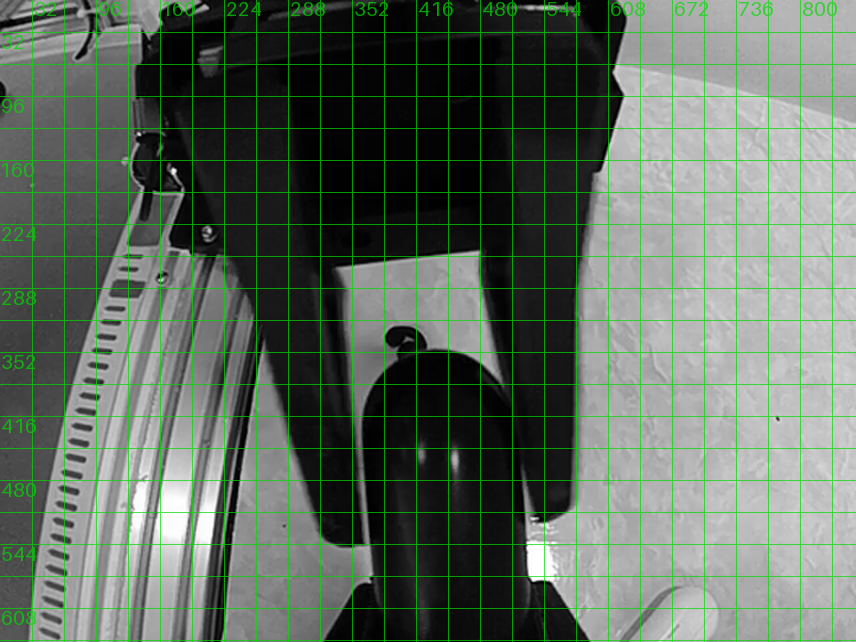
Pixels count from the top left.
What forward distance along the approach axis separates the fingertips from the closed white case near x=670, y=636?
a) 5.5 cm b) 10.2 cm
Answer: b)
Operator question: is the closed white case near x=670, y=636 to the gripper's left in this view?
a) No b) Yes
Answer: a)
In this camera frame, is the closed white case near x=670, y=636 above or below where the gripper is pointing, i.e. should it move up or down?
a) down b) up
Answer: a)
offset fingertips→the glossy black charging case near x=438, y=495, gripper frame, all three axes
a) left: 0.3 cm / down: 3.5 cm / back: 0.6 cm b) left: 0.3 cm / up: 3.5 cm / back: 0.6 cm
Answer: b)
